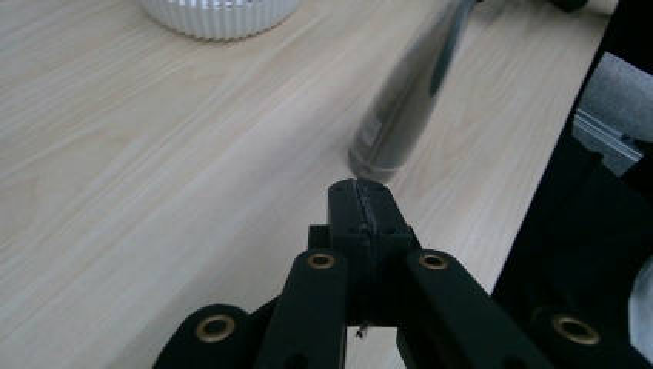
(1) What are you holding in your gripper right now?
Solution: Nothing, the jaws look closed and empty.
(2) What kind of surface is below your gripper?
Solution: It is a light wood-grain tabletop.
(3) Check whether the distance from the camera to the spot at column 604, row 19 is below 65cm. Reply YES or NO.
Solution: YES
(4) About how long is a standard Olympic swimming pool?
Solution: 50 metres.
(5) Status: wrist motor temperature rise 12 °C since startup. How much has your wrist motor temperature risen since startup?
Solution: It has risen by 12 °C since startup.
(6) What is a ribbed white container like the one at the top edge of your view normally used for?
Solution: Holding or storing small items.
